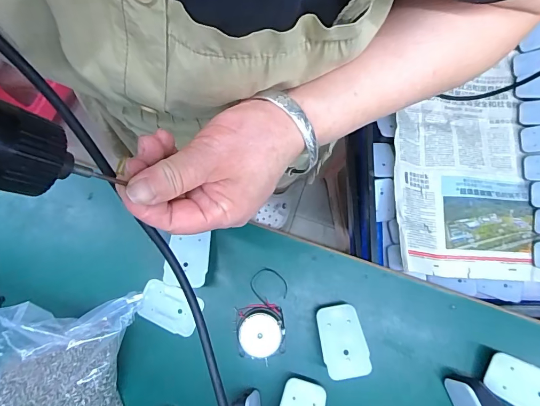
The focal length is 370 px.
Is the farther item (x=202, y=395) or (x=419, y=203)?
(x=419, y=203)

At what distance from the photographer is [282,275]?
0.42 metres

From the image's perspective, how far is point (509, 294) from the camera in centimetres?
56.6

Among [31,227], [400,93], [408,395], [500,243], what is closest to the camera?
[400,93]

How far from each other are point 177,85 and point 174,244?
0.21 metres

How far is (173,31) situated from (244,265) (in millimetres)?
280

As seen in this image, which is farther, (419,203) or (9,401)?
(419,203)

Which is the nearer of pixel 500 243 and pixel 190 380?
pixel 190 380

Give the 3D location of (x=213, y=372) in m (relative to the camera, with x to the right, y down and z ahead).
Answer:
(-0.040, 0.121, 0.265)

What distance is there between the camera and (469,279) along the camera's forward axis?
0.57 metres

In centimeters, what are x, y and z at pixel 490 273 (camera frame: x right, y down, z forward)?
(34.3, 10.9, 57.5)

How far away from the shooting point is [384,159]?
0.62 metres

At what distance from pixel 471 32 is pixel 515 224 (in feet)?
1.51

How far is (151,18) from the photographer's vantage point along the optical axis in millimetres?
196

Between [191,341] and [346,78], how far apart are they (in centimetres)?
32.2

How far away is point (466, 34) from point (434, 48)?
0.02 meters

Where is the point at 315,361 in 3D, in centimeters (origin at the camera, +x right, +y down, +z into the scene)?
(5.0, 17.5, 40.7)

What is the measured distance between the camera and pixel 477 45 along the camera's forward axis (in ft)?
0.80

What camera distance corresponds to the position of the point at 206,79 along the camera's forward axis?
0.21 meters

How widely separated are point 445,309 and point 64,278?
435 millimetres

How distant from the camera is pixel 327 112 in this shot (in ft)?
0.73

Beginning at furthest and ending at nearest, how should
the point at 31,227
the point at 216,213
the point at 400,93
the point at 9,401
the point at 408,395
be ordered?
the point at 31,227 > the point at 408,395 > the point at 9,401 > the point at 400,93 > the point at 216,213

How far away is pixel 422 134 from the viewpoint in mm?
623
